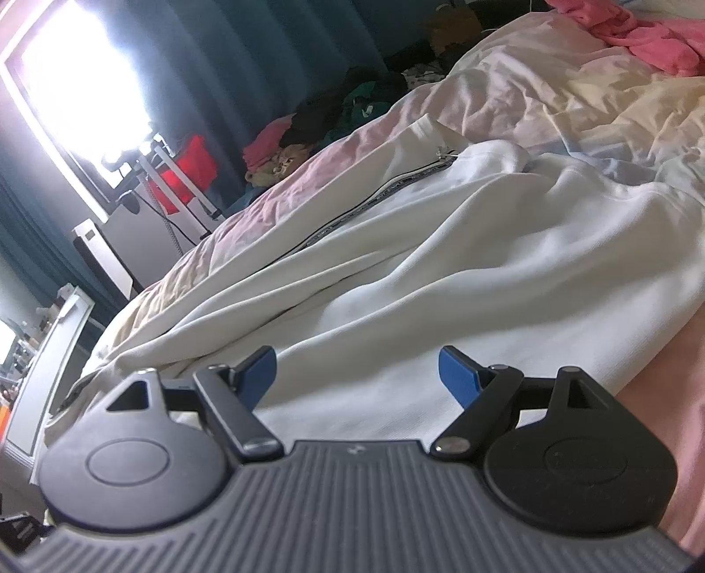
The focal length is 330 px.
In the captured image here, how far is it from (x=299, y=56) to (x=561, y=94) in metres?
1.340

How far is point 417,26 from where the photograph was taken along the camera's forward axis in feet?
4.249

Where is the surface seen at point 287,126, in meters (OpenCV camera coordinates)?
(-0.316, -0.665, 1.316)

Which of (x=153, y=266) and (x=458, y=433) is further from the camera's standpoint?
(x=153, y=266)

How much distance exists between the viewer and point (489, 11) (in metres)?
1.013

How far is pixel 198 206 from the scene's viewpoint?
1146 millimetres

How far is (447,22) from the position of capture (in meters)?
1.092

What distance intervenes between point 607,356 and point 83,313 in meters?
2.090

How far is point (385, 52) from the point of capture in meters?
1.352

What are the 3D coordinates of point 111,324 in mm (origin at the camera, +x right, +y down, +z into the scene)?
(-600, 113, 626)

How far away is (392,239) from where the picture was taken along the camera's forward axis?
0.322 m

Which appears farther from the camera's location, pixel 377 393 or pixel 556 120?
pixel 556 120

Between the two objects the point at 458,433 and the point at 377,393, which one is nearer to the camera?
the point at 458,433

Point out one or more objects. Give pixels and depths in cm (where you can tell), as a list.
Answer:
- crumpled bedsheet (551, 87): 38.9 cm
- zipper (372, 201)
- bright window (84, 75)
- white jacket (441, 273): 25.5 cm

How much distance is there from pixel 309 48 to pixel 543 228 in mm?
1525

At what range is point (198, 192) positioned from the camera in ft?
3.755

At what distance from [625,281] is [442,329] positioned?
0.469 feet

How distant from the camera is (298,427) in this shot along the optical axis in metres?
0.231
